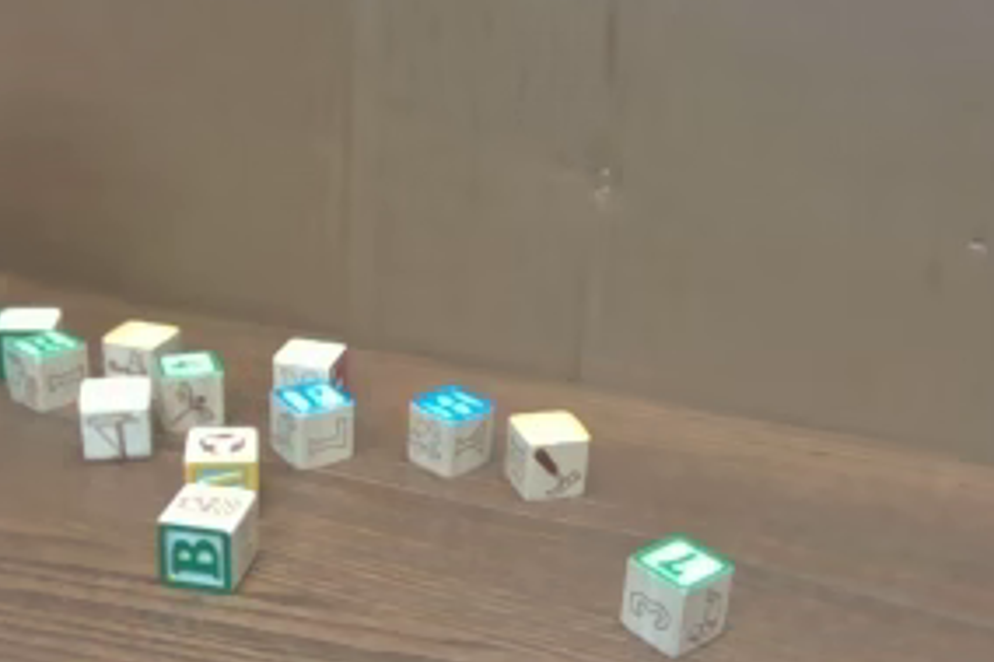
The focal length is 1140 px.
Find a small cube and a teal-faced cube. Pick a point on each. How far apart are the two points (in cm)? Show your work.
Small cube: at (677, 576), depth: about 41.9 cm
Teal-faced cube: at (453, 415), depth: about 53.3 cm
Gap across the image: about 10.5 cm
Depth gap = 53.3 - 41.9 = 11.4 cm
Distance = sqrt(gap across the image^2 + depth gap^2) = sqrt(10.5^2 + 11.4^2) = 15.5 cm
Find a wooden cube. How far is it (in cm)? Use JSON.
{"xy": [547, 436], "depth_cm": 52.0}
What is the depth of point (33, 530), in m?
0.475
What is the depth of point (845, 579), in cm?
48.3
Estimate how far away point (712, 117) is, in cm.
57.8
